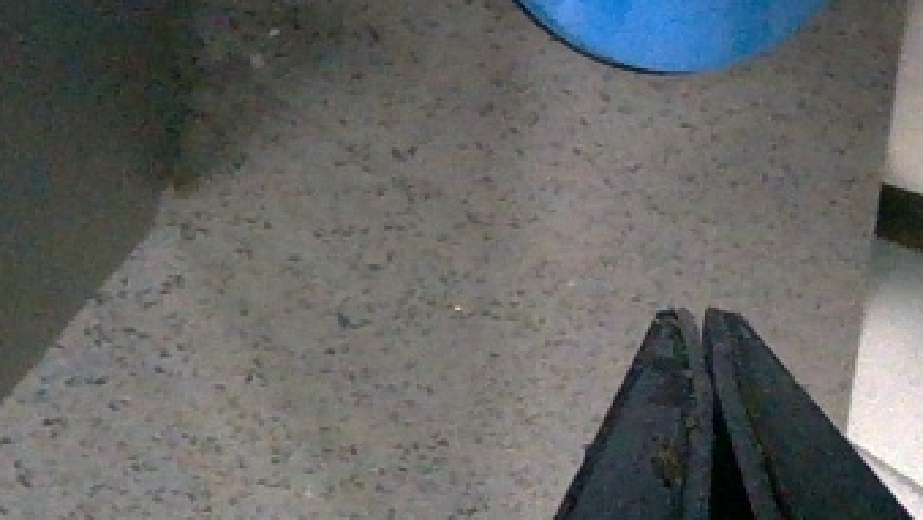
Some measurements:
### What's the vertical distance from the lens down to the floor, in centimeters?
27.9

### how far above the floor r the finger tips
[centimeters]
19.7

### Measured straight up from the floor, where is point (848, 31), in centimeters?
0.0

